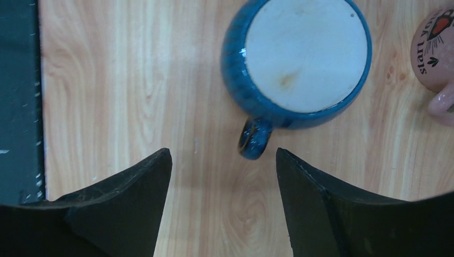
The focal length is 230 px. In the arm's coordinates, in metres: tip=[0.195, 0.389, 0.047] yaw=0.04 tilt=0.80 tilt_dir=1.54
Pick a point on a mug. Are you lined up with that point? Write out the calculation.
Mug: at (297, 53)
Going straight down, the gripper lands at: (214, 146)
Gap right in the image ≈ 0.041 m
Gap up in the image ≈ 0.057 m
Image right, in the arm's axes = (cos(yaw), sin(yaw)) = (cos(0.04), sin(0.04)) = (0.999, 0.040)
Image up, in the arm's axes = (-sin(yaw), cos(yaw)) = (-0.040, 0.999)
Move = gap right * image right + gap up * image up = 0.041 * (0.999, 0.040) + 0.057 * (-0.040, 0.999) = (0.039, 0.059) m
New position = tip + move = (0.195, 0.389) + (0.039, 0.059) = (0.234, 0.448) m
Distance to move = sqrt(0.039^2 + 0.059^2) = 0.071 m
Lined up (within 0.02 m)? 0.071 >= 0.02, so no
